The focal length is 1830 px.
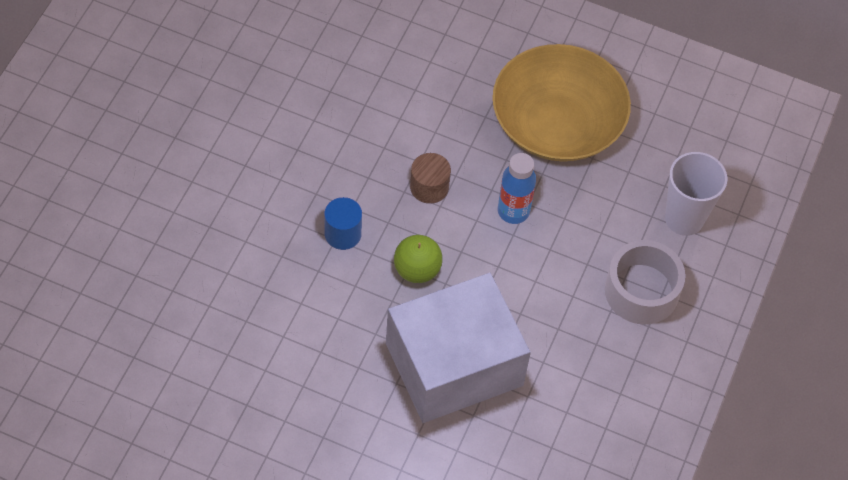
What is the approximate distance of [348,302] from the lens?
2.27m

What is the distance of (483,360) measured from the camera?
2.13 metres

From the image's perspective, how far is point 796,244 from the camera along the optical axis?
11.206ft

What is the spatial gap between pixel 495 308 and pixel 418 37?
0.48 meters

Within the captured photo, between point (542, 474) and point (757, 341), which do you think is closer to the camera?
point (542, 474)

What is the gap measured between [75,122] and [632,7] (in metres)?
1.59

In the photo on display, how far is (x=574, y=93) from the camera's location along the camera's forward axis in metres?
2.44

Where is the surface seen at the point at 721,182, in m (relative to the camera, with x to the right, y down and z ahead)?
(0.370, -0.072, 2.278)

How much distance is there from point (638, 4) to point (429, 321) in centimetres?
167.9

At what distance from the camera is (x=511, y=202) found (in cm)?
229.5

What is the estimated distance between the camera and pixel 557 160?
92.09 inches

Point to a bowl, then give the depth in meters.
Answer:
[561, 102], 2.430 meters

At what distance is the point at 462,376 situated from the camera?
6.967 ft

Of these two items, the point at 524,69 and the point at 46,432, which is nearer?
the point at 46,432

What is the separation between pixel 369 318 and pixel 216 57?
1.446ft

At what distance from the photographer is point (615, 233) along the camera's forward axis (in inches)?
92.04

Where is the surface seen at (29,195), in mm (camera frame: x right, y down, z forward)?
(-501, -56, 2326)

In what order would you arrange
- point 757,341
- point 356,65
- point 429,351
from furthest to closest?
point 757,341 → point 356,65 → point 429,351
